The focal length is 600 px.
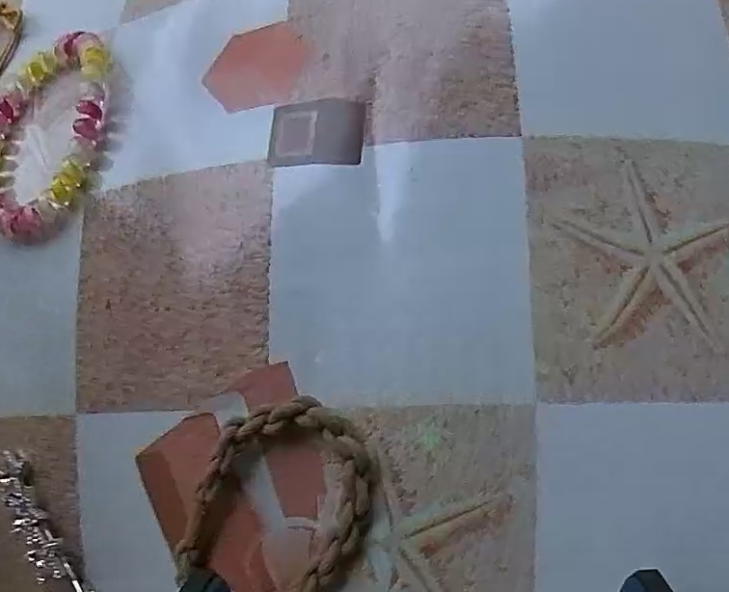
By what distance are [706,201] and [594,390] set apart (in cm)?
5.7

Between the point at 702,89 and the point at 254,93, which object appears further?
the point at 254,93

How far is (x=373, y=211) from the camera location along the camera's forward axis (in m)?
0.149

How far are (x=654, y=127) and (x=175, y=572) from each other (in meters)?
0.173

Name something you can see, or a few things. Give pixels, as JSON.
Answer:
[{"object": "braided band", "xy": [285, 510]}]

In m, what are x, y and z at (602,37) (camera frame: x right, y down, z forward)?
(0.062, -0.075, 0.145)

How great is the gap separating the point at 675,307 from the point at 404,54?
0.320 ft

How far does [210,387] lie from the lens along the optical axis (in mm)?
150

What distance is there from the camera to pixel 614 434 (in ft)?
0.408

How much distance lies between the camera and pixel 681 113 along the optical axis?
13.6cm

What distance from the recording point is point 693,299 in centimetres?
12.6

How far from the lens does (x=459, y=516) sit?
129 millimetres

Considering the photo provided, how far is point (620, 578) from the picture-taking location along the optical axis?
0.117 metres

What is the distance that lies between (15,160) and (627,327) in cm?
20.5

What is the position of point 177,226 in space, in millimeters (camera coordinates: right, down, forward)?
(-52, -21, 162)

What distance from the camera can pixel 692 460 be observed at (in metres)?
0.118
